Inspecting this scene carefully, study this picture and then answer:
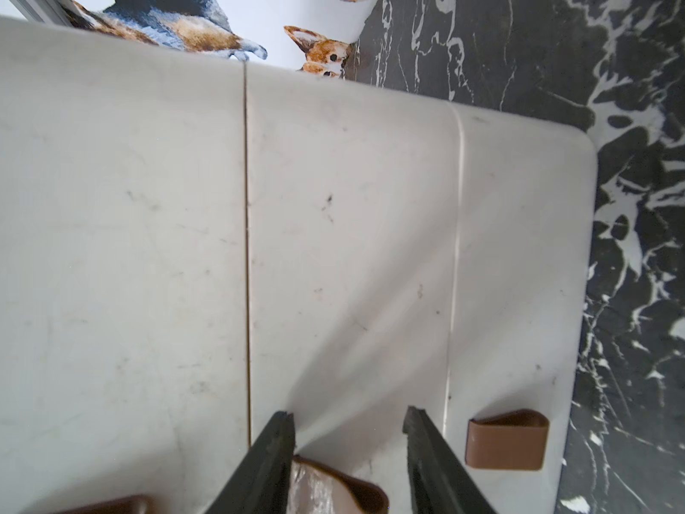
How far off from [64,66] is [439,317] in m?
0.133

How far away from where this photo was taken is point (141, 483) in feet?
0.285

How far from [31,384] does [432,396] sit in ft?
0.413

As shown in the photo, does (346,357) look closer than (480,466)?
Yes

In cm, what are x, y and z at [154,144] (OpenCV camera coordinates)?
(-5.2, -2.9, 8.2)

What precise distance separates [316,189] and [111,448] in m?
0.093

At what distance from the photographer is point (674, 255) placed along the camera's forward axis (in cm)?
10.5

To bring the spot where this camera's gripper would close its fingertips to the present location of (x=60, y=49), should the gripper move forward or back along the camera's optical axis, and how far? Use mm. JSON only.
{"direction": "back", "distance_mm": 19}

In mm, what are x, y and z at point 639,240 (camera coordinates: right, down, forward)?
(122, -6, 115)

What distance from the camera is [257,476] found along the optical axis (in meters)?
0.065

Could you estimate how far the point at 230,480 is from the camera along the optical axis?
0.213ft

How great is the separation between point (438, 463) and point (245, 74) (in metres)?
0.113

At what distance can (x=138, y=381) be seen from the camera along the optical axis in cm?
8.5

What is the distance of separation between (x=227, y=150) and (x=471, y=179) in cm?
8.7

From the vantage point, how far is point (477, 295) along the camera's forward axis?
0.116m

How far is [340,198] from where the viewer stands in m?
0.096

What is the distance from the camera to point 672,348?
0.346 ft

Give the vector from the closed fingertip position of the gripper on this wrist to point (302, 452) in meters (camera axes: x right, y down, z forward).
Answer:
(-0.017, 0.012, 0.005)

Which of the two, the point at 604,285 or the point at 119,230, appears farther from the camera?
the point at 604,285

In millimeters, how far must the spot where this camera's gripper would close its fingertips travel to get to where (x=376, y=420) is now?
18

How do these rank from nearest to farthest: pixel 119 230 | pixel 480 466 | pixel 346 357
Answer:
pixel 119 230, pixel 346 357, pixel 480 466

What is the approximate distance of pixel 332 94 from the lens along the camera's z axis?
9.5cm

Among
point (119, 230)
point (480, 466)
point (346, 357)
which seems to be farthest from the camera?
point (480, 466)

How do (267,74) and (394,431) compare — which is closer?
(267,74)

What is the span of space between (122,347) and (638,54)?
21.2 centimetres

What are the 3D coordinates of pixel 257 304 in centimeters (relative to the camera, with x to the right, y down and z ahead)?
(-2.7, 1.4, 9.2)

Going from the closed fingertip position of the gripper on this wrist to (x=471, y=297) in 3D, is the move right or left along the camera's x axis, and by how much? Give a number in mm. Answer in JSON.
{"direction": "right", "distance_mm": 49}
